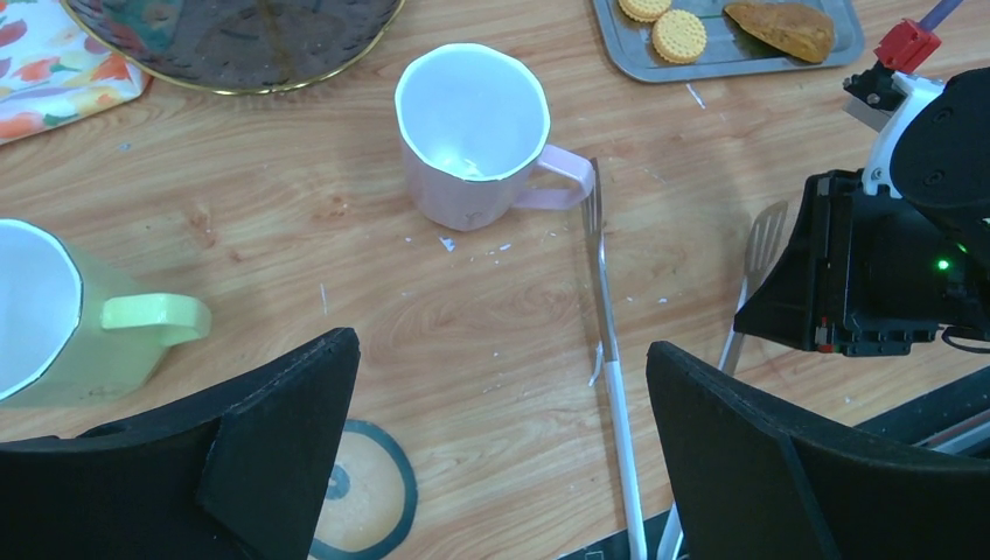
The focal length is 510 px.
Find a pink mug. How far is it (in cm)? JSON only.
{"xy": [471, 135], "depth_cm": 34.7}
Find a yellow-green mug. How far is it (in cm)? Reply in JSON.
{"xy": [47, 315], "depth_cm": 28.2}
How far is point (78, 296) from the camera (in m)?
0.22
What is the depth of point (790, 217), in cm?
41.7
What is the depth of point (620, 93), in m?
0.42
